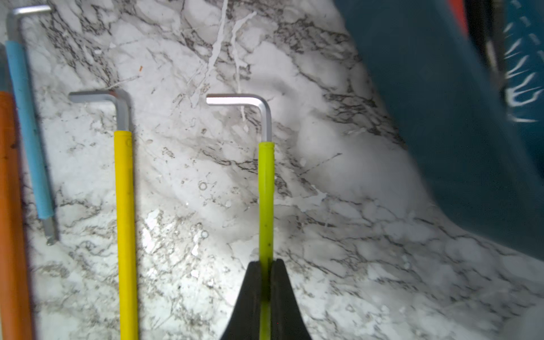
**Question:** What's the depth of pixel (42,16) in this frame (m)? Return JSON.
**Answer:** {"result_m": 0.131}

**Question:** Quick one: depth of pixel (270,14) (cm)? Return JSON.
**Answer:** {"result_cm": 13.8}

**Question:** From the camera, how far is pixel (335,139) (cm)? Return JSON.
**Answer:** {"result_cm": 13.8}

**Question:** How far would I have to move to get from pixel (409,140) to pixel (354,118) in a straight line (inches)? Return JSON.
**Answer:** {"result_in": 1.5}

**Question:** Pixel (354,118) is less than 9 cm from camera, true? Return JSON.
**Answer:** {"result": false}

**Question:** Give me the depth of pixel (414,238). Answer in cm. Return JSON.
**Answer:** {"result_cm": 13.8}

